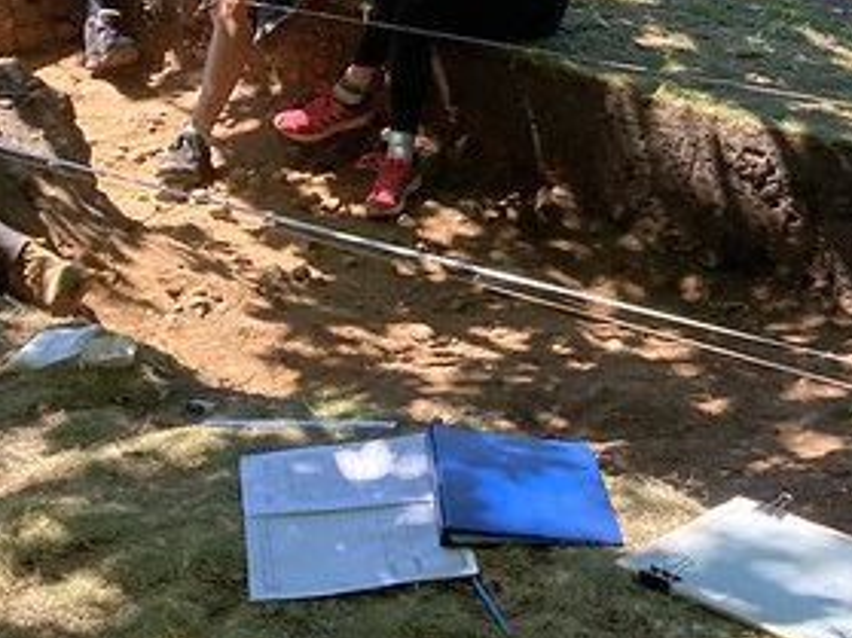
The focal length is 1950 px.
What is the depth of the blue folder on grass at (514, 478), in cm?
397.7
